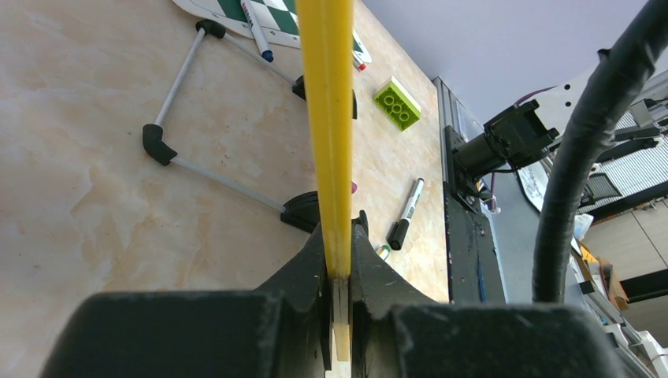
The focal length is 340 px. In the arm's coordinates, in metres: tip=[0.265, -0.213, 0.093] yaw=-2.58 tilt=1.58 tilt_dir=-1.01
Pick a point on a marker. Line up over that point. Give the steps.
Marker: at (256, 25)
Going straight down, the gripper lands at: (246, 293)
Offset right in the picture: about -0.048 m (as if seen from straight overhead; perspective puts the point's pixel right of the landing spot)
Offset up in the picture: about 0.256 m
Picture right, in the arm's axes = (cos(yaw), sin(yaw)) = (cos(-2.58), sin(-2.58)) = (-0.846, -0.533)
Picture up, in the arm's axes = (-sin(yaw), cos(yaw)) = (0.533, -0.846)
Move = offset right * picture right + offset up * picture up = -0.048 * (-0.846, -0.533) + 0.256 * (0.533, -0.846) = (0.177, -0.191) m
New position = tip + move = (0.265, -0.213) + (0.177, -0.191) = (0.442, -0.404) m
Distance to move = sqrt(0.177^2 + (-0.191)^2) = 0.260 m
Lined up before the move (within 0.02 m)? 0.260 >= 0.02, so no
